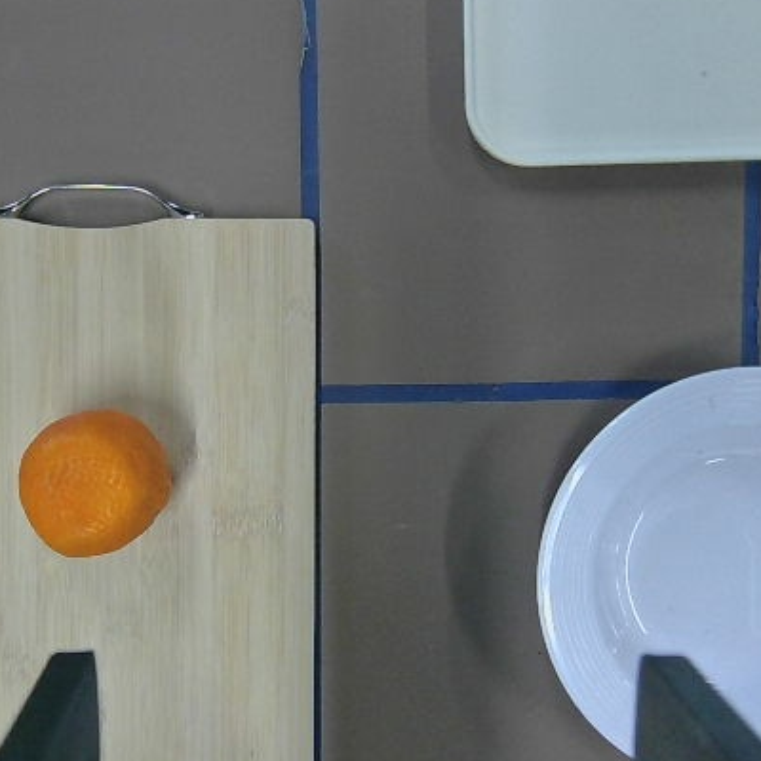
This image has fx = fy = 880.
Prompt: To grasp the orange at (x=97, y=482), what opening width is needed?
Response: 0.074 meters.

